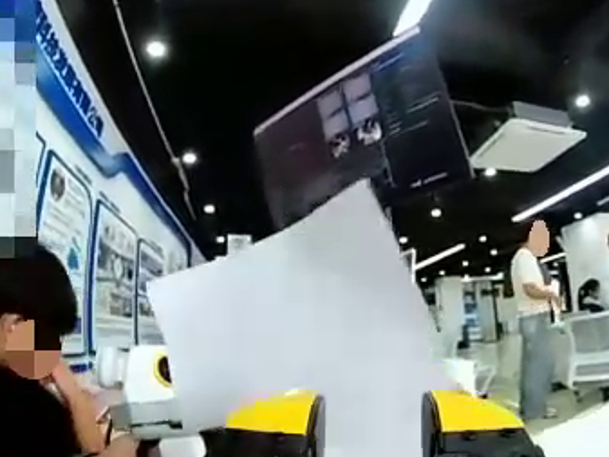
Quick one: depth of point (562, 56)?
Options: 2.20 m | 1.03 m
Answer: 2.20 m
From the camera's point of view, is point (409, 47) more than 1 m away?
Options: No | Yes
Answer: No
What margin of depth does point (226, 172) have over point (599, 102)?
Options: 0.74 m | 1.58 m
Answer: 1.58 m
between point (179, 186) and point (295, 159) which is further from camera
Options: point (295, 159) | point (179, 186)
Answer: point (179, 186)
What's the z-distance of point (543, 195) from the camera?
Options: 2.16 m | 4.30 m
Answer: 4.30 m
